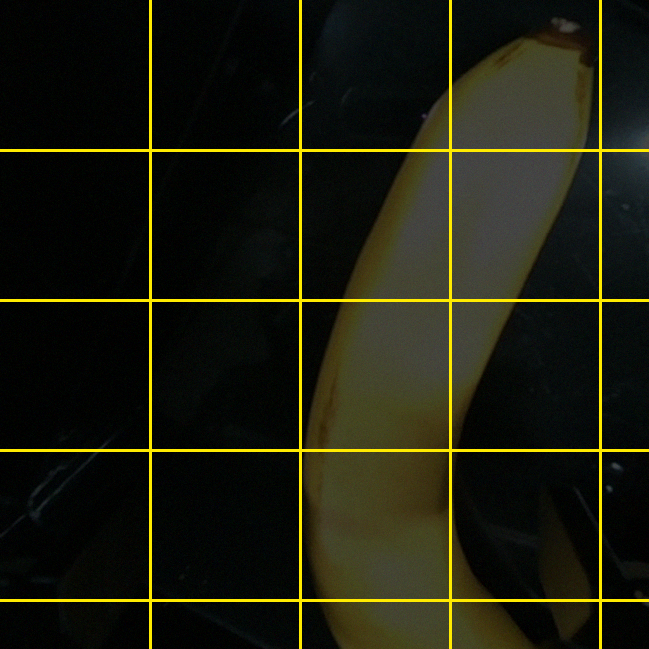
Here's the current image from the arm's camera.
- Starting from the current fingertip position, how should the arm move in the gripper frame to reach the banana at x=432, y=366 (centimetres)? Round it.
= 2 right, 4 up, 2 back
